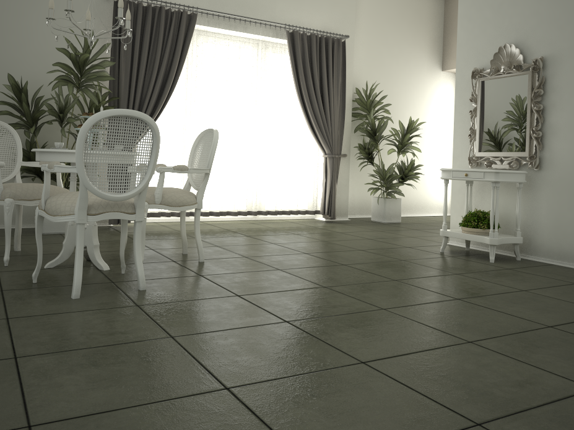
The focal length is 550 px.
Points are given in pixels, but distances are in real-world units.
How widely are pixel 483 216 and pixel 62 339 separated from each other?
380 centimetres

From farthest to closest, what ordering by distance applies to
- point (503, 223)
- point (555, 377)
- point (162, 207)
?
point (503, 223)
point (162, 207)
point (555, 377)

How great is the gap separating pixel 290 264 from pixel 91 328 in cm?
200

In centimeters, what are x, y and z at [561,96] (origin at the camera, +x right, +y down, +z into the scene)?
(240, -103, 465)

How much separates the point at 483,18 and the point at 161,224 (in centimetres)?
431

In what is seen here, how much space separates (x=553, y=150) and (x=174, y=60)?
166 inches

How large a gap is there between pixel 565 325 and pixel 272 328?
5.03 feet

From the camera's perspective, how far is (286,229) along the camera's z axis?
22.0 ft

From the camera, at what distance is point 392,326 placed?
274 centimetres

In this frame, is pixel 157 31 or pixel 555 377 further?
pixel 157 31

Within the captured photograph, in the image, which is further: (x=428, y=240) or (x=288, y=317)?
(x=428, y=240)

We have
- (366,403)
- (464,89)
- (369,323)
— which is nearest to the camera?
(366,403)

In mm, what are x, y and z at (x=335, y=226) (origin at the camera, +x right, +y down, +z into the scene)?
(646, 143, 7240)

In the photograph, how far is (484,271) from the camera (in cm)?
430

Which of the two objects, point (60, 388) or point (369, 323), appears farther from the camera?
point (369, 323)

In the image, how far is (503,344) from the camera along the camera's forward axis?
99.0 inches

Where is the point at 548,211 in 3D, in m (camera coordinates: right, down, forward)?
(2.32, -0.03, 4.82)

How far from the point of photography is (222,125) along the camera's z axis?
6.90 metres

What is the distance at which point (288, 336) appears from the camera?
2.54 meters

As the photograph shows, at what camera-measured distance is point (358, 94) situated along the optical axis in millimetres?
8029

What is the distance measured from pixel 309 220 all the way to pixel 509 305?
474cm

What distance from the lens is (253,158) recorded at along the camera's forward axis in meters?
7.25

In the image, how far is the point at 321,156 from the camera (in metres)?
7.76
